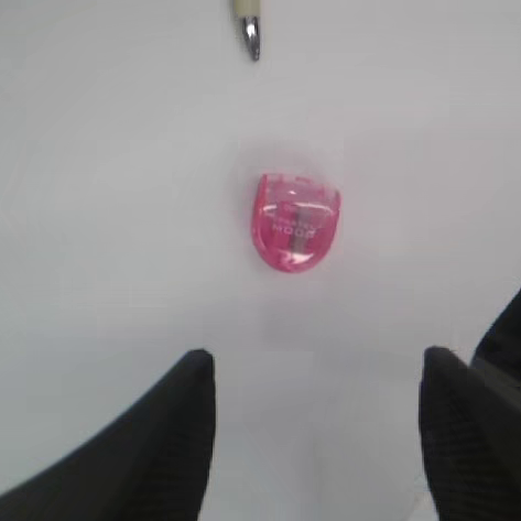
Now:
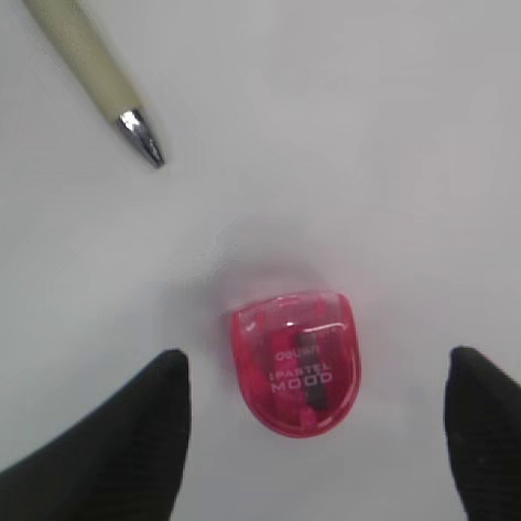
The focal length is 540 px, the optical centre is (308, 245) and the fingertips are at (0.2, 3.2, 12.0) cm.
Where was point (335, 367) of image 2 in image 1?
[318, 231]
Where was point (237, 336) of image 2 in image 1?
[262, 189]
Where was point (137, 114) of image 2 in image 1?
[255, 22]
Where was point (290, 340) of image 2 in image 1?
[295, 205]
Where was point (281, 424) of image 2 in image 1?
[269, 255]
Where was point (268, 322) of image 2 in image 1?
[285, 188]
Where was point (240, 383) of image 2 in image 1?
[252, 220]
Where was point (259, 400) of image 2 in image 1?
[261, 233]
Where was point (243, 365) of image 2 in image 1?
[259, 209]
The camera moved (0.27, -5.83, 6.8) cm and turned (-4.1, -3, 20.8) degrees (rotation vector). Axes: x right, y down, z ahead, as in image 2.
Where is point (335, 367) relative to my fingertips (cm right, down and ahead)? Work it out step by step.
Same point in image 1: (318, 231)
Lens distortion: small
Corrected for the turn = (318, 231) rotated by (4.1, 3, -20.8) degrees = (333, 185)
Shift in y = 185 - 367 = -182 px
Pixels from centre = 185 - 245 = -60 px
Depth = (focal length × move down - pixels from centre × move ahead) / shift = (540 × (-5.83) - (-60) × 6.8) / (-182) = (-3148.2 - (-408)) / (-182) = -2740.2 / (-182) = 15.1 cm
Right of the camera = (x - centre x) × depth / focal length = (335 - 308) × 15.1 / 540 = 0.8 cm
Down from the camera = (y - centre y) × depth / focal length = (367 - 245) × 15.1 / 540 = 3.4 cm
Offset = (right, down, depth) - fingertips = (0.8, 3.4, 15.1) - (0.2, 3.2, 12.0) = (0.6, 0.2, 3.1) cm
If I closed now, would that point be between the fingertips? no
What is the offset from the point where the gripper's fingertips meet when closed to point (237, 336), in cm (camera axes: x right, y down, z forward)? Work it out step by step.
Same point in image 1: (262, 189)
Lens distortion: small
Corrected for the turn = (262, 189) rotated by (4.1, 3, -20.8) degrees = (266, 166)
Shift in y = 166 - 336 = -170 px
Pixels from centre = 166 - 245 = -79 px
Depth = (focal length × move down - pixels from centre × move ahead) / shift = (540 × (-5.83) - (-79) × 6.8) / (-170) = (-3148.2 - (-537.2)) / (-170) = -2611 / (-170) = 15.4 cm
Right of the camera = (x - centre x) × depth / focal length = (237 - 308) × 15.4 / 540 = -2.0 cm
Down from the camera = (y - centre y) × depth / focal length = (336 - 245) × 15.4 / 540 = 2.6 cm
Offset = (right, down, depth) - fingertips = (-2.0, 2.6, 15.4) - (0.2, 3.2, 12.0) = (-2.2, -0.6, 3.4) cm
If I closed now, would that point be between the fingertips? no
